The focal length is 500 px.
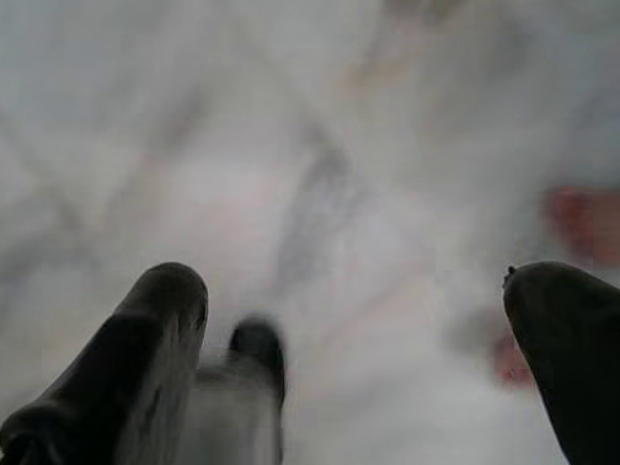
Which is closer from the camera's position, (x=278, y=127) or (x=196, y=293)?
(x=196, y=293)

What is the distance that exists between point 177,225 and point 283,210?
13.3cm

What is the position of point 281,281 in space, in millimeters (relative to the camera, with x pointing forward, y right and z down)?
(606, -36, 60)

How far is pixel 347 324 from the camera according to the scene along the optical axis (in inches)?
23.86

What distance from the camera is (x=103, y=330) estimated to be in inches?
2.77

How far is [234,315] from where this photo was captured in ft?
1.979

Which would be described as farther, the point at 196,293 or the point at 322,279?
the point at 322,279

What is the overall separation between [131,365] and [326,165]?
0.561m

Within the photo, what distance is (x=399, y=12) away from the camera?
2.052 feet

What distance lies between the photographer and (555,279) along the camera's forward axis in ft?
0.297

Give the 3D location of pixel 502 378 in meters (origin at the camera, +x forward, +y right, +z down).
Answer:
(0.605, 0.232, 0.176)

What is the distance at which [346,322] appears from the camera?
606 mm

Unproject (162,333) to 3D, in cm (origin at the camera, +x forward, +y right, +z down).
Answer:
(7.2, -2.2, 1.5)

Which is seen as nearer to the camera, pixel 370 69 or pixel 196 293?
pixel 196 293

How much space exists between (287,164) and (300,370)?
0.255 metres

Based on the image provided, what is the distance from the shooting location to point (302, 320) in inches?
23.82

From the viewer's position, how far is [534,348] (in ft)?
0.305

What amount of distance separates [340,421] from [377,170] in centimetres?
31.1

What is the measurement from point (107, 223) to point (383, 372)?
15.27 inches

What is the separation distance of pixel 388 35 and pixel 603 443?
2.025 feet

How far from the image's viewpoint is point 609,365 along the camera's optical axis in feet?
0.236
